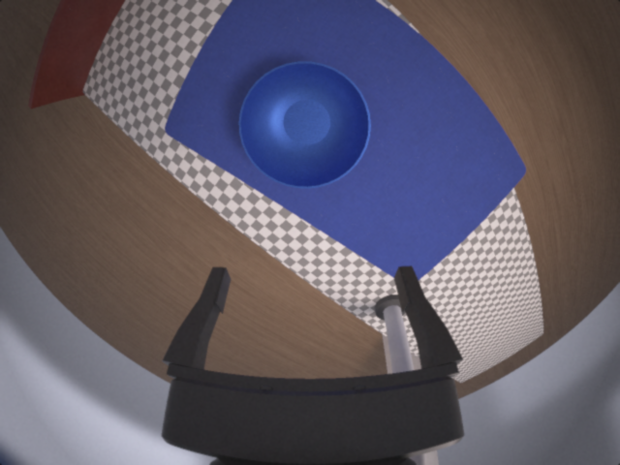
Query: Could you estimate how far the bowl seen at 304,124 is from the camera in centimetres? Return JSON.
Result: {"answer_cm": 37.7}
Query: What depth does the camera see the spot at 302,145 at in centimetres? Return JSON.
Result: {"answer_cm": 39.7}
Query: Which is nearer to the camera, would you say: the spot at 260,129 or the spot at 57,203? Return JSON.
Result: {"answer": "spot at 260,129"}
Query: Which is the closer of the two, the spot at 539,160 or the spot at 484,112? Return JSON.
Result: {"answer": "spot at 484,112"}
Query: In three-dimensional space, how far apart are the bowl seen at 304,124 and the spot at 539,160 in centimetres? Return JSON.
Result: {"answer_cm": 144.6}
Query: The spot at 302,145 and the spot at 484,112: distance in centimetres? Return JSON.
Result: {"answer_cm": 35.6}
Query: How much distance separates the camera from the spot at 179,196 in centimetres? Return JSON.
Result: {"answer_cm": 119.0}
Query: Distance between the spot at 57,203 and the spot at 351,309 please
[centimetres] Return JSON.
Result: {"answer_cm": 249.4}
